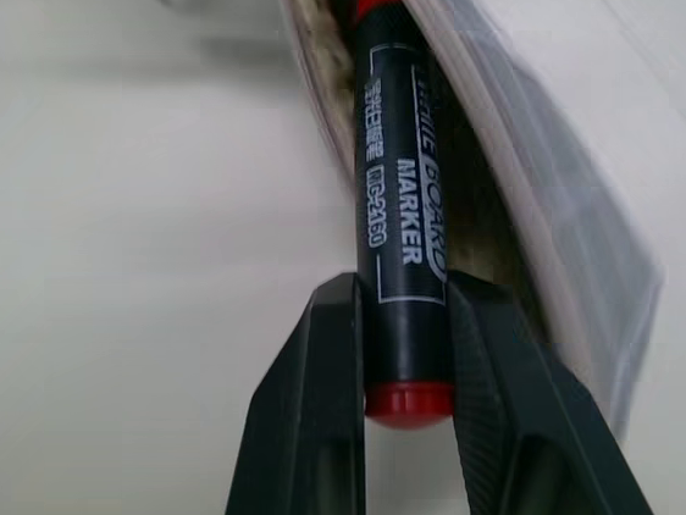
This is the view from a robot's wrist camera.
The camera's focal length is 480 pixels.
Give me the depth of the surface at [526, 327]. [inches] 2.8 inches from the camera.
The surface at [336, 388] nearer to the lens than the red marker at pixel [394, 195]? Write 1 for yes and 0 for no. 1
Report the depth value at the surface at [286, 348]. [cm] The depth is 7.2 centimetres.
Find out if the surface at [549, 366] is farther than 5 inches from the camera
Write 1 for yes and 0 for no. 0
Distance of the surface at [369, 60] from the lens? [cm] The depth is 11.0 centimetres.
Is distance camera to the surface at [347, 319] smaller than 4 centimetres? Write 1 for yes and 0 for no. 0
